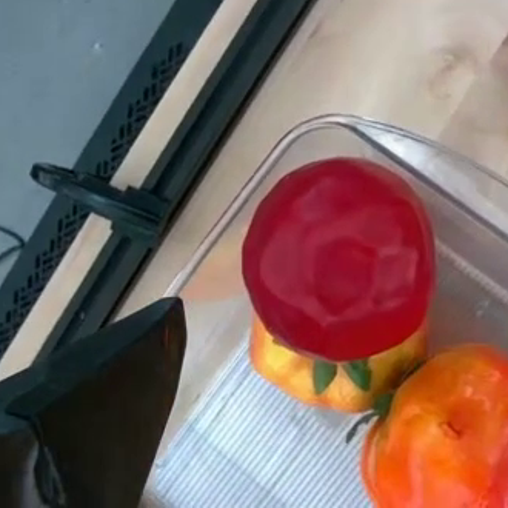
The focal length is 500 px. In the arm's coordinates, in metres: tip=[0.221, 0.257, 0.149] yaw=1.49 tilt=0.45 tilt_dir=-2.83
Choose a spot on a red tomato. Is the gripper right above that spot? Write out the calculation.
Red tomato: pixel (337, 257)
Where the gripper would land: (367, 309)
Offset right in the picture ≈ -0.008 m
Offset up in the picture ≈ 0.015 m
Picture right, in the arm's axes = (cos(yaw), sin(yaw)) = (cos(1.49), sin(1.49)) = (0.081, 0.997)
Picture up, in the arm's axes = (-sin(yaw), cos(yaw)) = (-0.997, 0.081)
Move = offset right × picture right + offset up × picture up = -0.008 × (0.081, 0.997) + 0.015 × (-0.997, 0.081) = (-0.016, -0.007) m
New position = tip + move = (0.221, 0.257) + (-0.016, -0.007) = (0.205, 0.250) m
Length of the move = √((-0.016)² + (-0.007)²) = 0.017 m
Lined up (within 0.02 m)? 0.017 < 0.02, so yes
